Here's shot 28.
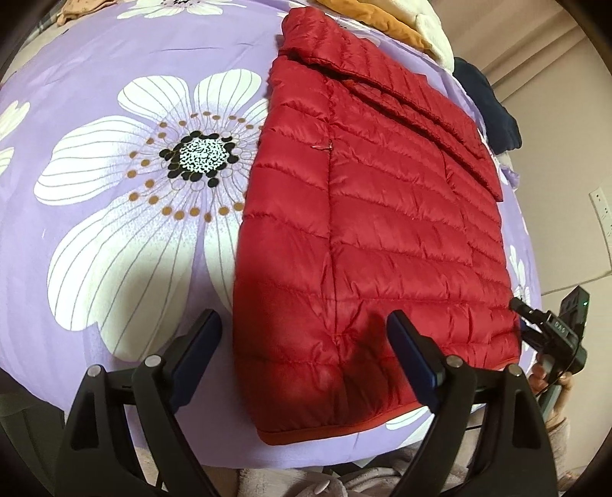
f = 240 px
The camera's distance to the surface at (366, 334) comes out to 12 cm.
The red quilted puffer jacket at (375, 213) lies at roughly 16 cm from the camera.
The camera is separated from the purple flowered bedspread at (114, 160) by 11 cm.
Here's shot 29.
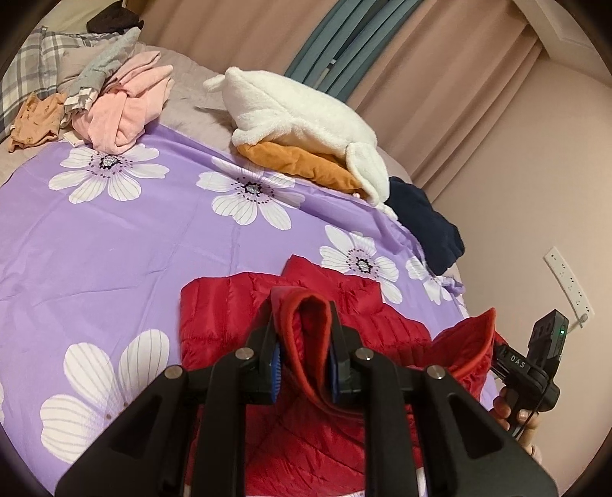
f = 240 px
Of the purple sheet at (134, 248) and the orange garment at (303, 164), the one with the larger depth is the orange garment.
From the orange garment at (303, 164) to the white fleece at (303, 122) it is 9 cm.
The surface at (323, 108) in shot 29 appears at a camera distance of 46 cm.
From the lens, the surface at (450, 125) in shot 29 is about 102 cm away.
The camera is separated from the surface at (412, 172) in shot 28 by 19 cm.
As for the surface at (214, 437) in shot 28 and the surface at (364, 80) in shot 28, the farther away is the surface at (364, 80) in shot 28.
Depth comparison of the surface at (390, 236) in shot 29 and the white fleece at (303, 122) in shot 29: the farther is the surface at (390, 236) in shot 29.
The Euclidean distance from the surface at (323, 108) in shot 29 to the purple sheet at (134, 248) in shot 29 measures 46 cm.
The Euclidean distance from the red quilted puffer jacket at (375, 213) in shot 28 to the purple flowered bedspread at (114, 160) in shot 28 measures 19 cm.
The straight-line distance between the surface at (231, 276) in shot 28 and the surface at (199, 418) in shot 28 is 8 cm.
